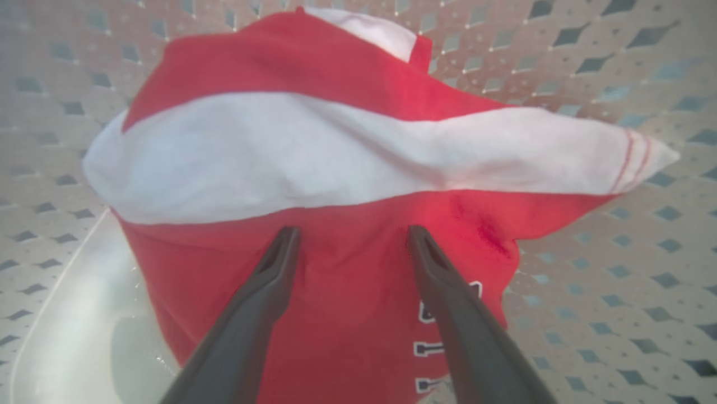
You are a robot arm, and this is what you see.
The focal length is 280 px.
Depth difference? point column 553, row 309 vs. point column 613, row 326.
0.020 meters

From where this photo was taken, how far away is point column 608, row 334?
0.104 meters

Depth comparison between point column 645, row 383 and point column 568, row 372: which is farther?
point column 568, row 372

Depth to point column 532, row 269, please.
0.132 meters

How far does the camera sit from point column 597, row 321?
0.108 meters

